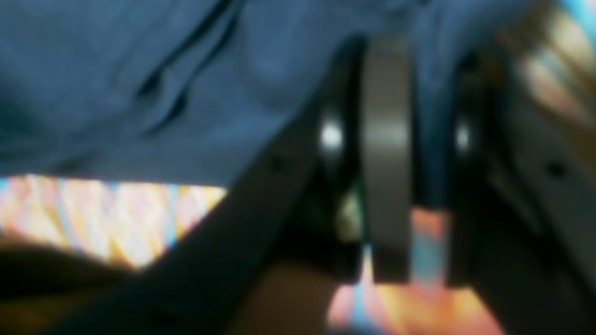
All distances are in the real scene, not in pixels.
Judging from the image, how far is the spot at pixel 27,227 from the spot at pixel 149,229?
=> Around 11.2 cm, point to point.
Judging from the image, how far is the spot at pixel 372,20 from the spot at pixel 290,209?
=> Around 5.8 cm, point to point.
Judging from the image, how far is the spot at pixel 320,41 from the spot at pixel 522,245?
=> Around 7.1 cm, point to point.
